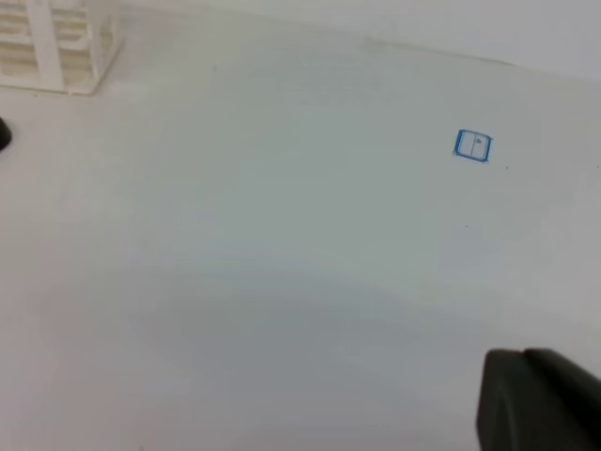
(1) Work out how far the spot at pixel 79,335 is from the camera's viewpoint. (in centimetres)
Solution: Seen from the camera, the spot at pixel 79,335 lies at a depth of 28.6 centimetres.
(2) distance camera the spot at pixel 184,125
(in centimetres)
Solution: The spot at pixel 184,125 lies at roughly 41.5 centimetres from the camera.
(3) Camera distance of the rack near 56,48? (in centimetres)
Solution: The depth of the rack near 56,48 is 39.1 centimetres.
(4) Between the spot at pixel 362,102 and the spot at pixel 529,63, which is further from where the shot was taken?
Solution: Between the spot at pixel 529,63 and the spot at pixel 362,102, the more distant from the lens is the spot at pixel 529,63.
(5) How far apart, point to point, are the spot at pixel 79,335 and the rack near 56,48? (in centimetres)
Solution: The real-world distance between the spot at pixel 79,335 and the rack near 56,48 is approximately 21.4 centimetres.
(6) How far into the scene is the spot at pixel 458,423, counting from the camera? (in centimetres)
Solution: In camera coordinates, the spot at pixel 458,423 has a depth of 28.7 centimetres.
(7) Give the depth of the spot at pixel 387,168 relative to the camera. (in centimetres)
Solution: Looking through the camera, the spot at pixel 387,168 is about 41.6 centimetres away.
